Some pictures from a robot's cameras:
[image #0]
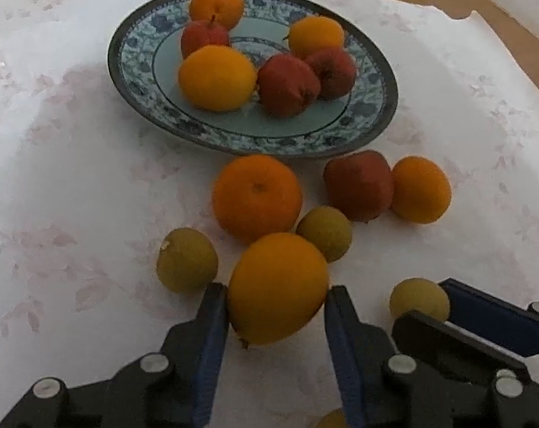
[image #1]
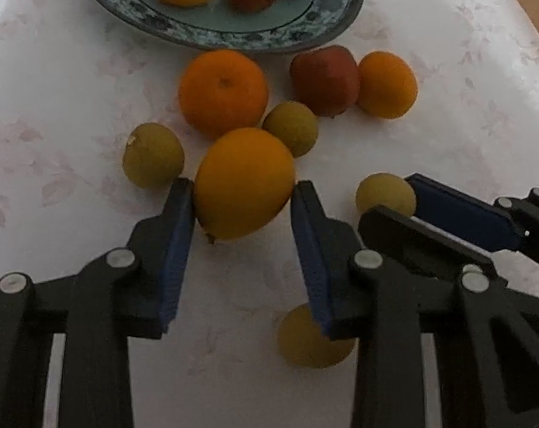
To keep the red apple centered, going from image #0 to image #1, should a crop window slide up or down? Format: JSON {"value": "up"}
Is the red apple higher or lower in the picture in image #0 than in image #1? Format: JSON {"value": "lower"}
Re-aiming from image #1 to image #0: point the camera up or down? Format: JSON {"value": "up"}
